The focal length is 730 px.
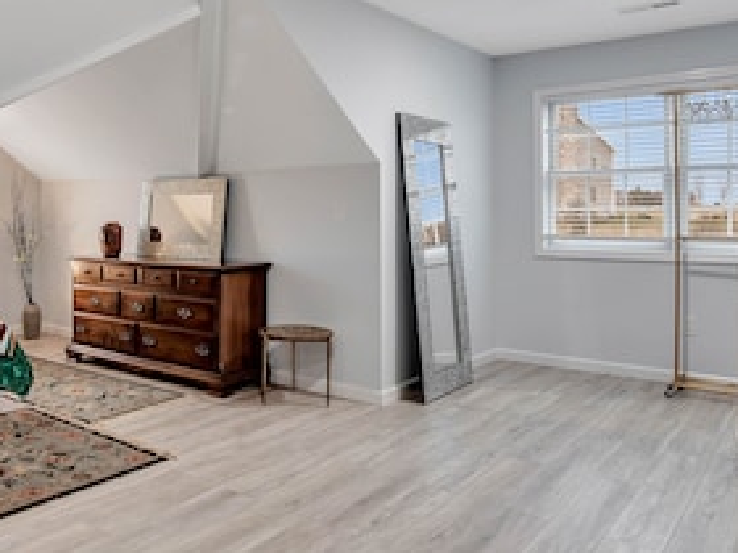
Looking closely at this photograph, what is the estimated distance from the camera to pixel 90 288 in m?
5.61

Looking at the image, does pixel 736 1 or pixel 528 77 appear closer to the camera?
pixel 736 1

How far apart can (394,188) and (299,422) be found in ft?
5.56

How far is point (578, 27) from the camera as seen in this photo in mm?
5536

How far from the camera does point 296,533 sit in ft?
10.0

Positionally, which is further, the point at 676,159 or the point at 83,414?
the point at 676,159

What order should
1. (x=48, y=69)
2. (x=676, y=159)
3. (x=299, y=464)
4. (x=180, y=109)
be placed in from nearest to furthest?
(x=48, y=69)
(x=299, y=464)
(x=180, y=109)
(x=676, y=159)

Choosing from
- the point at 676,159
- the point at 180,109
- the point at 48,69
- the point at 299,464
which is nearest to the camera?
the point at 48,69

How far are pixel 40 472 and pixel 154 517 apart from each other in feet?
2.47

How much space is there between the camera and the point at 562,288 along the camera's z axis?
635 cm

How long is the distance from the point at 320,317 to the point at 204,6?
235 centimetres

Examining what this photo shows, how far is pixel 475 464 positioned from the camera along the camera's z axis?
4.05 metres

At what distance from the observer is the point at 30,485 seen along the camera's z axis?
3.21 m

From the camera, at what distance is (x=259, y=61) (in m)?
4.37

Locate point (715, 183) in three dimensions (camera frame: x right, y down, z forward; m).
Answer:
(2.35, -0.71, 5.83)

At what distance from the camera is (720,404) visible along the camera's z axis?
556 centimetres

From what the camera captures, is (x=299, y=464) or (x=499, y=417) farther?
(x=499, y=417)

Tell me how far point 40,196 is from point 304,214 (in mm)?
3183

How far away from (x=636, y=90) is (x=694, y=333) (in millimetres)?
1802

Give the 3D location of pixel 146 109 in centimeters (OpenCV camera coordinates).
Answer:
(-160, -120, 494)

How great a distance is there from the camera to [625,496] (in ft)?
12.5

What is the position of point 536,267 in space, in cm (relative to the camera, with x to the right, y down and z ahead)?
(127, -11, 643)

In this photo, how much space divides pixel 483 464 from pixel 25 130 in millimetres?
4541
